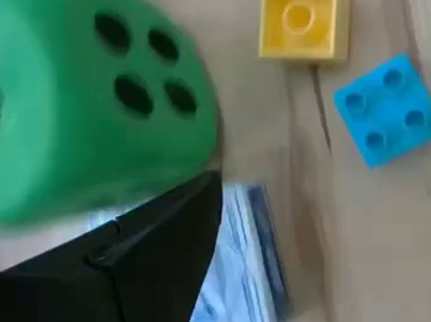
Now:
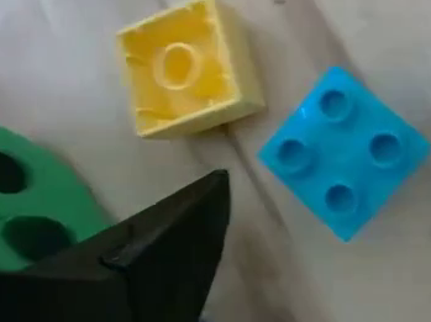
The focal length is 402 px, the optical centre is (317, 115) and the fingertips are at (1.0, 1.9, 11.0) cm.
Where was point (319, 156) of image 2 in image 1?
[371, 109]
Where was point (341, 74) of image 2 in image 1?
[404, 60]
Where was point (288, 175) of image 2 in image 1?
[346, 115]
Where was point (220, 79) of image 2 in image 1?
[323, 37]
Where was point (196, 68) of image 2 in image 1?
[310, 24]
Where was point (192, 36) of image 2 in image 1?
[314, 1]
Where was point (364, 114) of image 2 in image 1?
[410, 93]
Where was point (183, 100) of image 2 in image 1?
[294, 41]
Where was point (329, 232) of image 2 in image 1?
[361, 159]
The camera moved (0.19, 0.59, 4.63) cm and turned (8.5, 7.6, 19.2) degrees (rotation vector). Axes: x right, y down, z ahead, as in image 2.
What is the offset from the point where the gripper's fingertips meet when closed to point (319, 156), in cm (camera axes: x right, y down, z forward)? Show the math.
In image 1: (371, 109)
Lens distortion: small
Corrected for the turn = (371, 109) rotated by (-8.5, -7.6, -19.2) degrees = (323, 159)
Shift in x = 323 - 319 = 4 px, too small to triangulate
Depth by eye ≈ 9.0 cm
Right of the camera = (x - centre x) · depth / focal length = (319 - 317) · 9.0 / 402 = 0.0 cm
Down from the camera = (y - centre y) · depth / focal length = (156 - 115) · 9.0 / 402 = 0.9 cm
Offset = (right, down, depth) - fingertips = (0.0, 0.9, 9.0) - (1.0, 1.9, 11.0) = (-1.0, -1.0, -2.0) cm
Between the fingers? maybe
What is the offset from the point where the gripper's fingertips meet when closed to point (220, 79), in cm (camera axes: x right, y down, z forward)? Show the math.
In image 1: (323, 37)
Lens distortion: small
Corrected for the turn = (323, 37) rotated by (-8.5, -7.6, -19.2) degrees = (255, 107)
Shift in x = 255 - 220 = 35 px
Pixels from centre = 255 - 317 = -62 px
Depth = (focal length · move right - pixels from centre · move ahead) / shift = (402 · 0.19 - (-62) · 4.63) / 35 = (76.38 - (-287.06)) / 35 = 363.44 / 35 = 10.4 cm
Right of the camera = (x - centre x) · depth / focal length = (220 - 317) · 10.4 / 402 = -2.5 cm
Down from the camera = (y - centre y) · depth / focal length = (79 - 115) · 10.4 / 402 = -0.9 cm
Offset = (right, down, depth) - fingertips = (-2.5, -0.9, 10.4) - (1.0, 1.9, 11.0) = (-3.5, -2.8, -0.6) cm
Between the fingers? no
